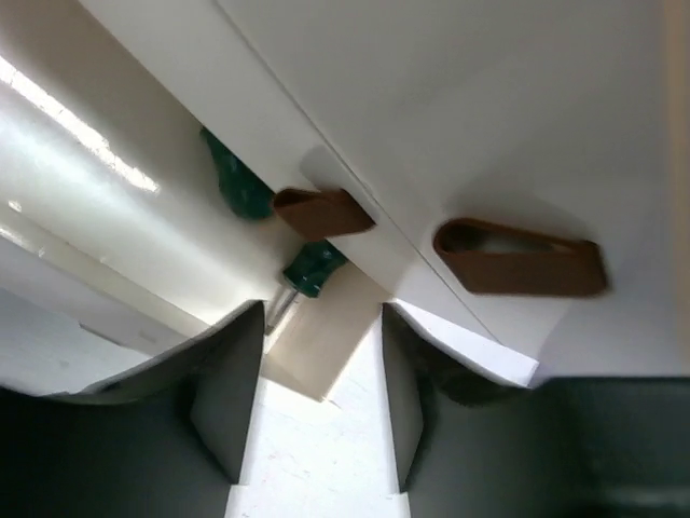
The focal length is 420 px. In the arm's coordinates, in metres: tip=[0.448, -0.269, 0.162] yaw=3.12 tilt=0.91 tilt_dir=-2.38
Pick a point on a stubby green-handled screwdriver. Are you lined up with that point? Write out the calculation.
Stubby green-handled screwdriver: pixel (319, 258)
Where the gripper would land, going straight down: (169, 240)
Gap right in the image ~ 0.082 m
Gap up in the image ~ -0.018 m
Image right, in the arm's axes = (cos(yaw), sin(yaw)) = (cos(3.12), sin(3.12)) = (-1.000, 0.022)
Image up, in the arm's axes = (-sin(yaw), cos(yaw)) = (-0.022, -1.000)
Move = gap right * image right + gap up * image up = 0.082 * (-1.000, 0.022) + (-0.018) * (-0.022, -1.000) = (-0.082, 0.020) m
Target = tip + move = (0.448, -0.269) + (-0.082, 0.020) = (0.366, -0.249) m
Distance to move = sqrt((-0.082)**2 + 0.020**2) = 0.084 m
Lined up (within 0.02 m)? 0.084 >= 0.02, so no
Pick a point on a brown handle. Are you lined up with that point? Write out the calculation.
Brown handle: pixel (497, 259)
Where the gripper would land, going straight down: (169, 240)
Gap right in the image ~ -0.001 m
Gap up in the image ~ 0.033 m (measured in the arm's xy plane; from this camera angle, the point appears below the landing spot)
Image right, in the arm's axes = (cos(yaw), sin(yaw)) = (cos(3.12), sin(3.12)) = (-1.000, 0.022)
Image up, in the arm's axes = (-sin(yaw), cos(yaw)) = (-0.022, -1.000)
Move = gap right * image right + gap up * image up = -0.001 * (-1.000, 0.022) + 0.033 * (-0.022, -1.000) = (0.000, -0.033) m
Target = tip + move = (0.448, -0.269) + (0.000, -0.033) = (0.448, -0.302) m
Distance to move = sqrt(0.000**2 + (-0.033)**2) = 0.033 m
Lined up (within 0.02 m)? 0.033 >= 0.02, so no
